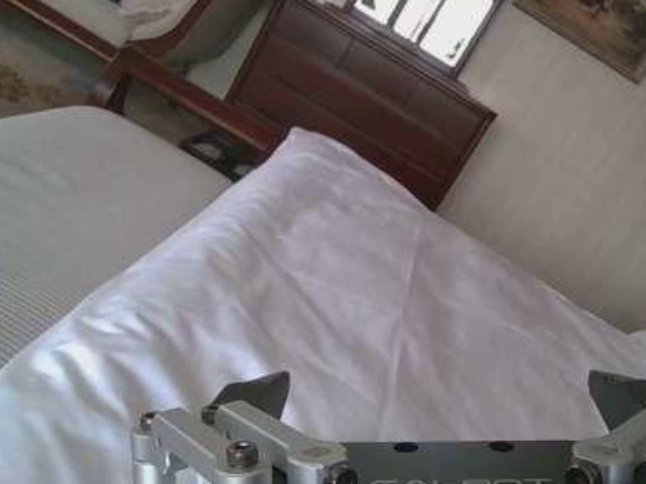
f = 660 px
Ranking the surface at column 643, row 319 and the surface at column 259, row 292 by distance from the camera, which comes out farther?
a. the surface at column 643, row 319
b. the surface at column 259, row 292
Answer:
a
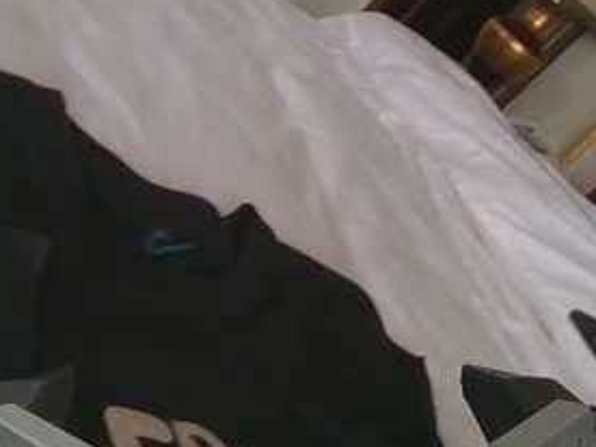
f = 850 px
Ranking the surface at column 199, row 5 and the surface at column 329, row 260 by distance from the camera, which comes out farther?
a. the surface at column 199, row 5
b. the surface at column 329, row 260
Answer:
a
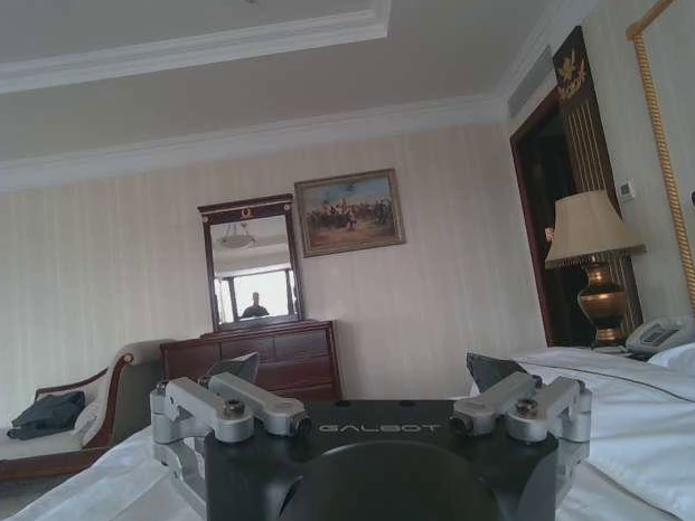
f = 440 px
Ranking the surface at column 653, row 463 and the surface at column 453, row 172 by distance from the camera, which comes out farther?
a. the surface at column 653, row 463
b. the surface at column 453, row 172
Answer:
b
